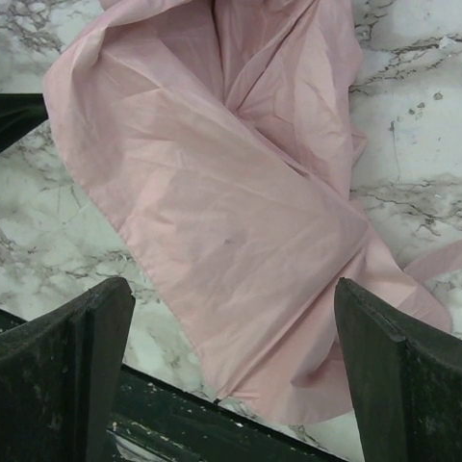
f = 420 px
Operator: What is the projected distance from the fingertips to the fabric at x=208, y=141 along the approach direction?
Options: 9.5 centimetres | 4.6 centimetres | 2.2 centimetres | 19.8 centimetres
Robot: 9.5 centimetres
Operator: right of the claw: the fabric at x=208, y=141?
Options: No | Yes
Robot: No
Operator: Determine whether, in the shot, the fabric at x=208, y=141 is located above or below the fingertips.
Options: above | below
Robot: above
